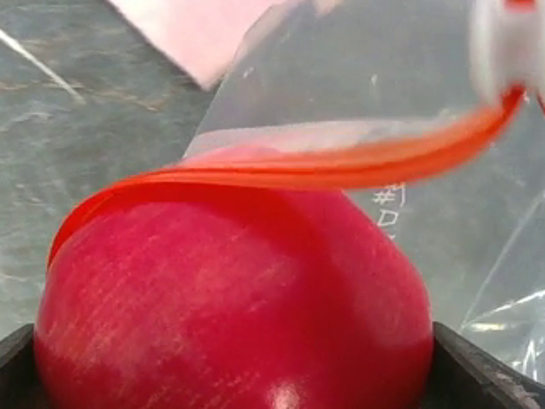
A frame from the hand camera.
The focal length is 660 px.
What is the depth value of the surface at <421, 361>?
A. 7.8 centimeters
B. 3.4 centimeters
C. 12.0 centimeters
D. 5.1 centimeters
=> C
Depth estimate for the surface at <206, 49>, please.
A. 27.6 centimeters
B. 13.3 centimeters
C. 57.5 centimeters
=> A
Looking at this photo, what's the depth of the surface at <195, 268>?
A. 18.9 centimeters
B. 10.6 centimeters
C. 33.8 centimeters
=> B
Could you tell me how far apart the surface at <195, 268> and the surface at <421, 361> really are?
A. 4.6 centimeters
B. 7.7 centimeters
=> A
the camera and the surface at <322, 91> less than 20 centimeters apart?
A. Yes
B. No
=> B
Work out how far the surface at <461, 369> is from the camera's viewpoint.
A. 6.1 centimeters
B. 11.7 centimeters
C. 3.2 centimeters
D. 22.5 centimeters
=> B
